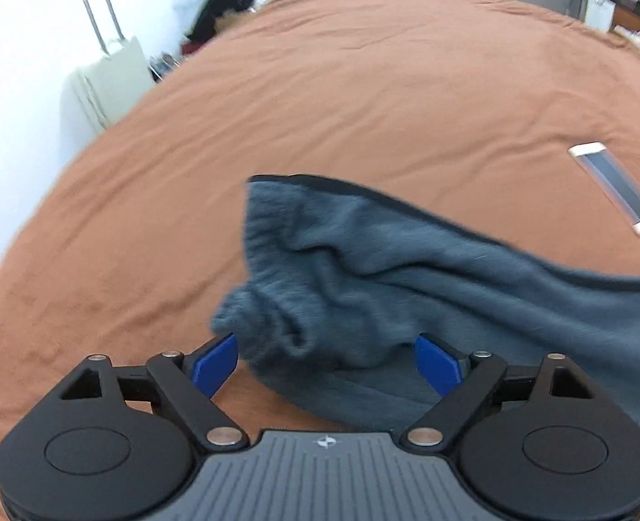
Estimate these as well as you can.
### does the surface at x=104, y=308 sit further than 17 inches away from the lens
No.

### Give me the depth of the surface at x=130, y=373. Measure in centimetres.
Around 8.3 centimetres.

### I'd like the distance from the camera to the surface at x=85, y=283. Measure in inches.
Around 10.3 inches.

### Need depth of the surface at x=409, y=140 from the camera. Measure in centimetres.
Around 33.2 centimetres.

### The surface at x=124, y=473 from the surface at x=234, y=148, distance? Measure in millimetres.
Around 352 millimetres.

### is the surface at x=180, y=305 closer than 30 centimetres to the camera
Yes.

